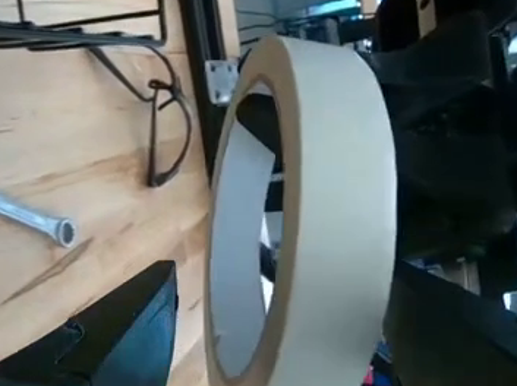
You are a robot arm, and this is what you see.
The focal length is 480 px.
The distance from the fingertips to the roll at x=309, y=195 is 3.4 cm.
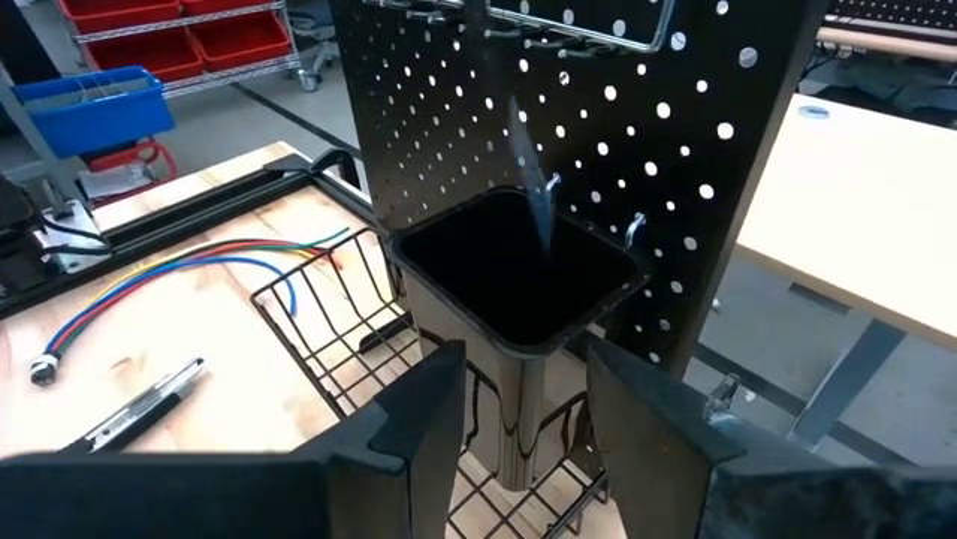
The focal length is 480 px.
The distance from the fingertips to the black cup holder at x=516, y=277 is 14.9 cm.
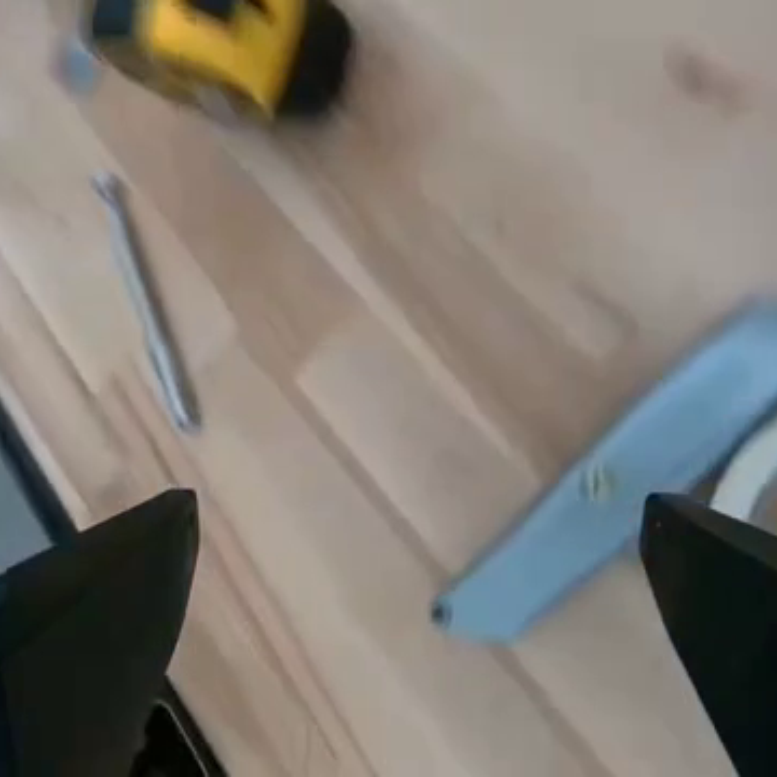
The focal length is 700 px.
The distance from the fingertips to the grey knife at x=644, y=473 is 12.0 cm.
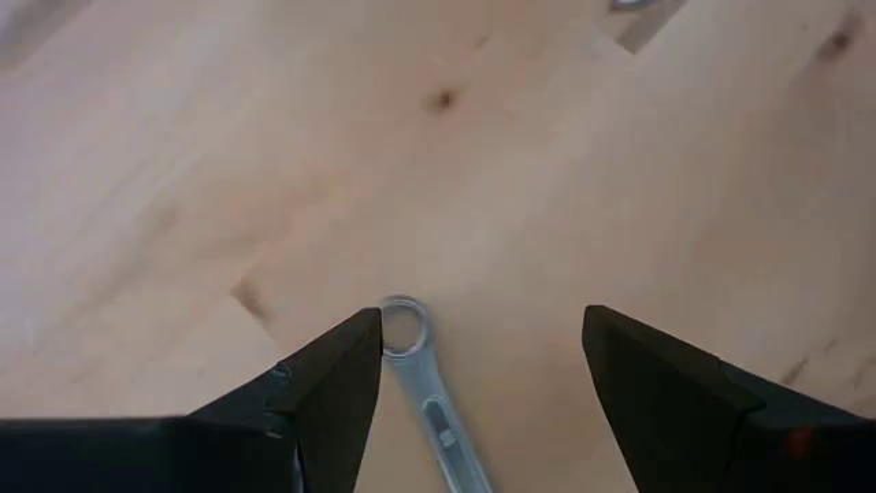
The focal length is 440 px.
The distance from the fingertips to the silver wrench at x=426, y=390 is 3.8 cm.
